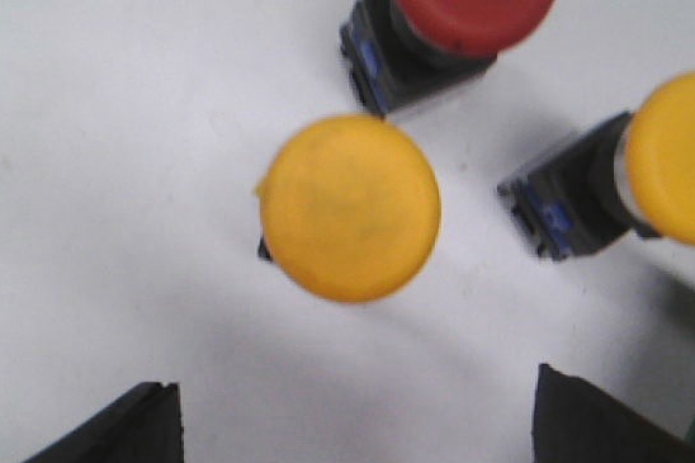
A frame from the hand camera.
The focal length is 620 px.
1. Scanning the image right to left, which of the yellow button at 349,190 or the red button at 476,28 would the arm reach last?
The yellow button.
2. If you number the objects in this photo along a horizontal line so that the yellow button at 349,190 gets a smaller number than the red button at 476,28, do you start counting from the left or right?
Left.
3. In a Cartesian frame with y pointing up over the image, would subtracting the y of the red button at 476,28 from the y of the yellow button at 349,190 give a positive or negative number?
Negative.
